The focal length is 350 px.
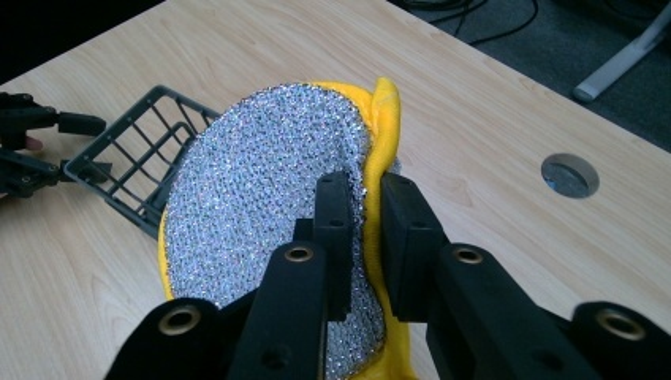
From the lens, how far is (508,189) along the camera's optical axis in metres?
0.313

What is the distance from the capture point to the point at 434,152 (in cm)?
33.8

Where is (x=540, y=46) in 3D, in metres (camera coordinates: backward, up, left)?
(-1.276, 0.535, -0.768)

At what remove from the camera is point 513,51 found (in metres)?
1.273

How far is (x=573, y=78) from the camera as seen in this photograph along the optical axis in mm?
1191

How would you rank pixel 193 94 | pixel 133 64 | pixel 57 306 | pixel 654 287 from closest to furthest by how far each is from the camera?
1. pixel 654 287
2. pixel 57 306
3. pixel 193 94
4. pixel 133 64

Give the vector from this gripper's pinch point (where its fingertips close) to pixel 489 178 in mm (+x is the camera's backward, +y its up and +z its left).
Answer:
(-207, 17, -135)

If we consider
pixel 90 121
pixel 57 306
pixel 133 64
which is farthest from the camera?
pixel 133 64

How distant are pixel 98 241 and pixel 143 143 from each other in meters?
0.113

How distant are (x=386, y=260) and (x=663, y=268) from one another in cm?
30.6

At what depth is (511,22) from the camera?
1.352 m

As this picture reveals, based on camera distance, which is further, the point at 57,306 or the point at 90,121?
the point at 90,121

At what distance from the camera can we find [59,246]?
1.037ft

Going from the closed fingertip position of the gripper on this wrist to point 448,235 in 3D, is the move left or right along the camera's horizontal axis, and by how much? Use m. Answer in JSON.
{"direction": "right", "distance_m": 0.089}

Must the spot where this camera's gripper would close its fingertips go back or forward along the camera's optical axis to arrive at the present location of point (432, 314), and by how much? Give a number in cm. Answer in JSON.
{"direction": "back", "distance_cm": 3.5}

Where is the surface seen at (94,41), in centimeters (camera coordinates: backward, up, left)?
(-46.2, 20.0, 32.6)

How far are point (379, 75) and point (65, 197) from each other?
35.4 centimetres

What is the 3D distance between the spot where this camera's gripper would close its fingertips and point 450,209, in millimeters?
216

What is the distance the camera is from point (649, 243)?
0.918ft

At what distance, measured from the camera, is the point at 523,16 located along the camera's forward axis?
1.366m

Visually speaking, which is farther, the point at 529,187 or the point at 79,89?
the point at 79,89

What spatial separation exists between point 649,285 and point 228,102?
422 millimetres

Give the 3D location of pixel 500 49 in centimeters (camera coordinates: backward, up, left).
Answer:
(-128.1, 52.4, -62.2)

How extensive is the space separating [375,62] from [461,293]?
384 mm

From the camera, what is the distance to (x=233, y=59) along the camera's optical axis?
0.425 metres

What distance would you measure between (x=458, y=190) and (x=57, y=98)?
1.547 feet

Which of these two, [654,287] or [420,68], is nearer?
[654,287]
